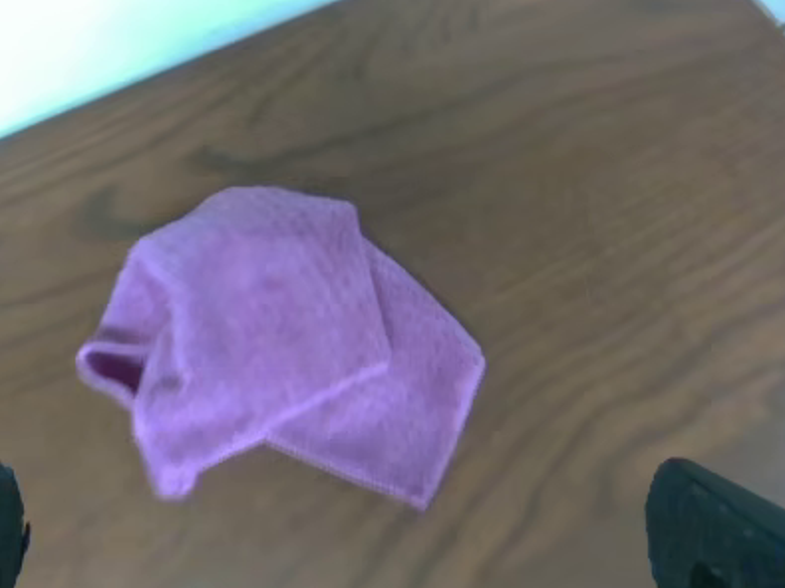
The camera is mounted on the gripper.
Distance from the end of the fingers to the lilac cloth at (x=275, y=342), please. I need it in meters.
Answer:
around 0.226 m
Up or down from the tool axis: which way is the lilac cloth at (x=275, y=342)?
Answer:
down
